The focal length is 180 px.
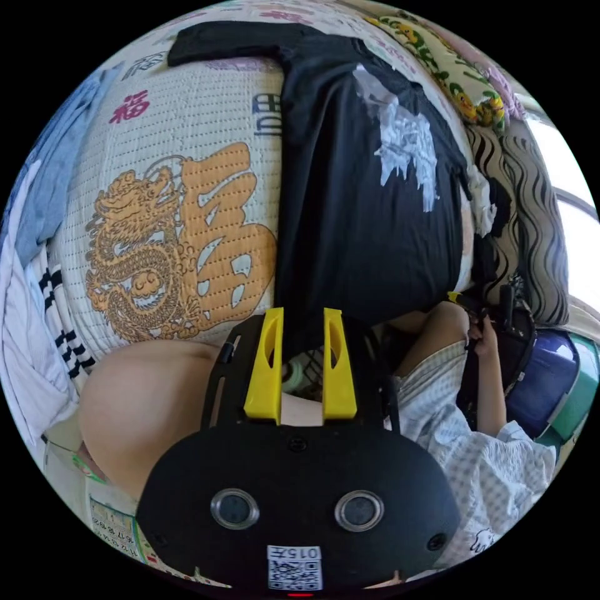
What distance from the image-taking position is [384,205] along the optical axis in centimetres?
21.4

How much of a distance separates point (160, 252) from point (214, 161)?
98mm

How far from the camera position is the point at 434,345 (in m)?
0.41

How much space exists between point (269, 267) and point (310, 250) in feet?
0.16

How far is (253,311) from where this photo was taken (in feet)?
0.61

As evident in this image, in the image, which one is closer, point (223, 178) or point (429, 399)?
point (223, 178)

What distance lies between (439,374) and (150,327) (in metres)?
0.58

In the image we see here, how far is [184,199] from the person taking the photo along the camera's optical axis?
0.392 feet

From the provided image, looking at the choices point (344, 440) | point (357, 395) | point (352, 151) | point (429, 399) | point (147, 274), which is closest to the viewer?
point (344, 440)

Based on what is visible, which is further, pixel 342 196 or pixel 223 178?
pixel 342 196

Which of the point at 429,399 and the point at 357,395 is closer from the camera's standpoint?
the point at 357,395

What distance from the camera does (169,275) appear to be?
0.441ft

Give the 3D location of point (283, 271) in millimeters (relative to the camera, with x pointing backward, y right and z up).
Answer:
(-181, -19, 36)

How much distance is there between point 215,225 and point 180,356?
13.5 cm

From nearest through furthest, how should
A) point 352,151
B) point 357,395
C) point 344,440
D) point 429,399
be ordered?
point 344,440
point 357,395
point 352,151
point 429,399

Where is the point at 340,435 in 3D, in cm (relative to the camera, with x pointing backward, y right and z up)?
(-4.7, 1.2, -4.2)

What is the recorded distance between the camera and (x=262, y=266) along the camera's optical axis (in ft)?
0.56

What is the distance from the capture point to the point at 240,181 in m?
0.13

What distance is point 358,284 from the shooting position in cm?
24.2

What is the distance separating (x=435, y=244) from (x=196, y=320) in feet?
1.45

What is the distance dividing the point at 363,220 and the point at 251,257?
5.96 inches

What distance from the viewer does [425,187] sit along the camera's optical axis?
245 mm

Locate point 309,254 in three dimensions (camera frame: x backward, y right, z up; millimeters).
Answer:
(-186, 8, 57)
